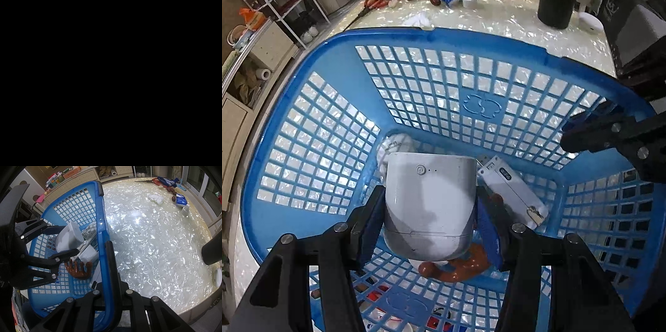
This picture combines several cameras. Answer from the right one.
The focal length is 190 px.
Query: How broad is the white power bank located at (430, 203)?
Result: 4.7 centimetres
